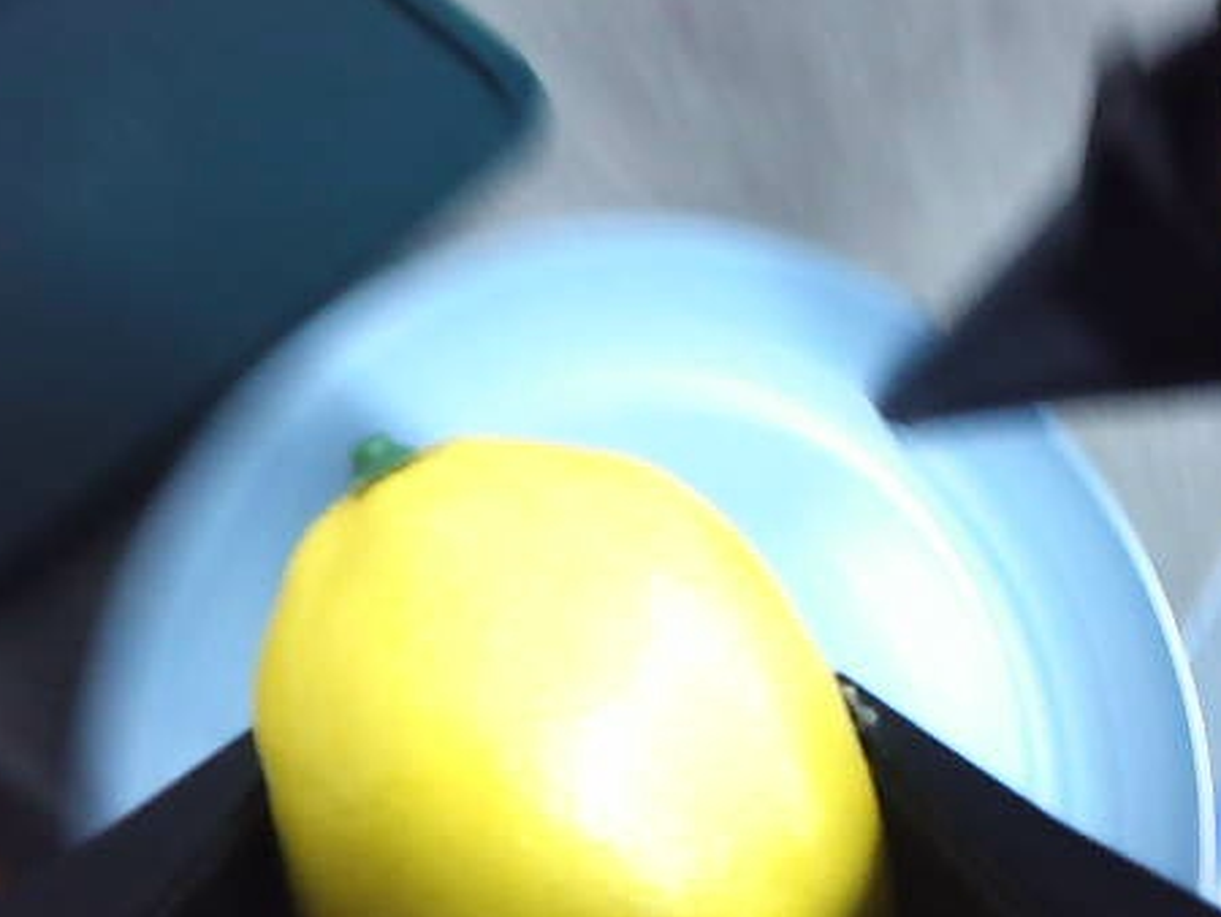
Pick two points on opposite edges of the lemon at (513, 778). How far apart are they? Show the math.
Physical size ~ 4.8 cm
Edges: (269, 778), (866, 778)
Size in the image = 866 - 269 = 597 px
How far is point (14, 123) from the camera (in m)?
0.362
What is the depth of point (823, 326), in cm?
27.8
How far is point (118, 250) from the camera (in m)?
0.351
